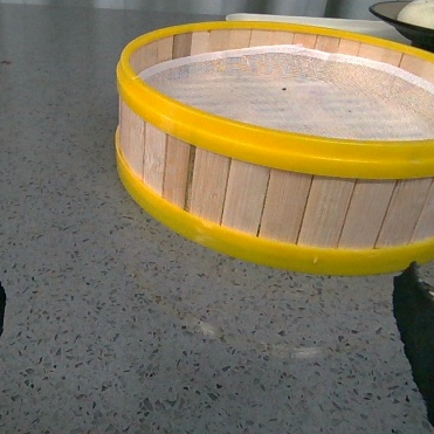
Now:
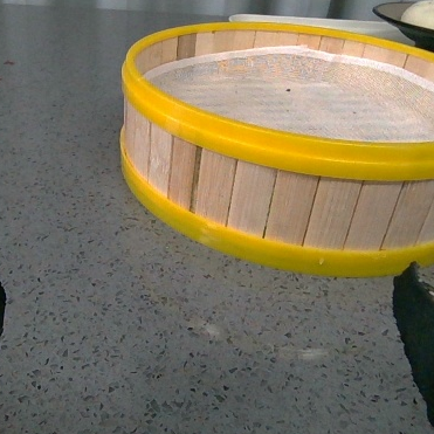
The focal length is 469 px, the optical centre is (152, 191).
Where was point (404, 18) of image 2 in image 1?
[400, 17]
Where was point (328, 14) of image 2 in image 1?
[325, 13]
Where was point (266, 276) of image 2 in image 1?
[260, 275]
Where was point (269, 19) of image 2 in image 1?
[265, 18]
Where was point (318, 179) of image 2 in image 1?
[312, 178]
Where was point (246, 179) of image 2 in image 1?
[239, 178]
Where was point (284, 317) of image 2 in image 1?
[278, 316]
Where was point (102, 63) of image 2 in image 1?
[98, 63]
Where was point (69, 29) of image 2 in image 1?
[66, 29]
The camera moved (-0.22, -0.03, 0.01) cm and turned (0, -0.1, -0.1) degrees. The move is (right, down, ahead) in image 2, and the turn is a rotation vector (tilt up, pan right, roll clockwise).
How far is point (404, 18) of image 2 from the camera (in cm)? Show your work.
In image 1: (400, 17)
Lens distortion: small
With the camera's turn undone = (400, 17) rotated by (0, 0.1, 0.1) degrees = (401, 17)
Disparity in x = 401 - 404 = -3 px, too small to triangulate
Depth by eye ≈ 49.8 cm
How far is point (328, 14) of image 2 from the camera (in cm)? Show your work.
In image 1: (325, 13)
Lens distortion: small
With the camera's turn undone = (325, 13) rotated by (0, 0.1, 0.1) degrees = (326, 13)
Disparity in x = 326 - 328 = -2 px, too small to triangulate
Depth by eye ≈ 73.4 cm
